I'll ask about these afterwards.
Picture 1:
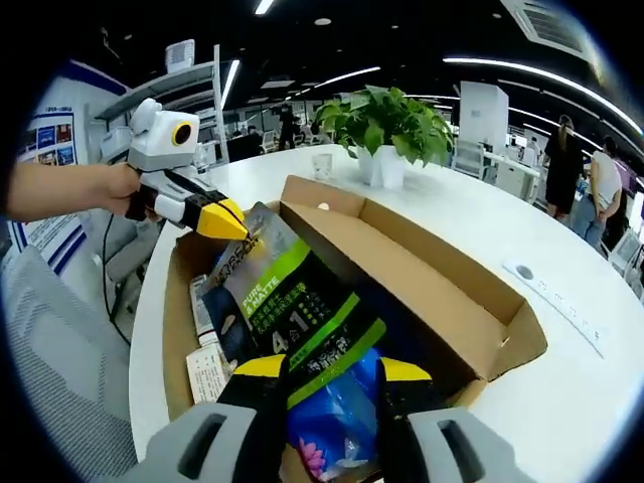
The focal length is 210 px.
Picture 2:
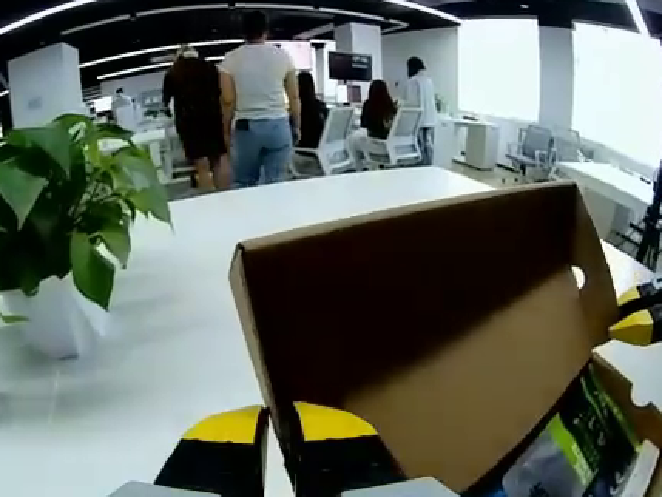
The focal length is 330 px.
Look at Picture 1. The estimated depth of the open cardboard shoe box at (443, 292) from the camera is 0.191 metres.
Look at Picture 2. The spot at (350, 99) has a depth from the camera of 3.750 metres.
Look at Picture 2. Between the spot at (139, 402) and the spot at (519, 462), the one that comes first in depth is the spot at (519, 462).
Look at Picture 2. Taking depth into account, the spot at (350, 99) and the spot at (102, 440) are 4.101 metres apart.
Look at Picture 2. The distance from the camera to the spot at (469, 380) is 0.164 metres.
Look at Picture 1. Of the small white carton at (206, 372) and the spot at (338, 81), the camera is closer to the small white carton at (206, 372).
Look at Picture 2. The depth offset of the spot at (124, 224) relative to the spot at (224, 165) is -2.329 metres.
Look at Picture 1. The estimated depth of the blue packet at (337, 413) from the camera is 0.091 metres.
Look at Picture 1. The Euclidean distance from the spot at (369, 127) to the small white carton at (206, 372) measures 0.508 metres.
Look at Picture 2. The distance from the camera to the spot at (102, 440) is 0.220 metres.
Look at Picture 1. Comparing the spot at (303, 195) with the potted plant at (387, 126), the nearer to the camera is the spot at (303, 195).
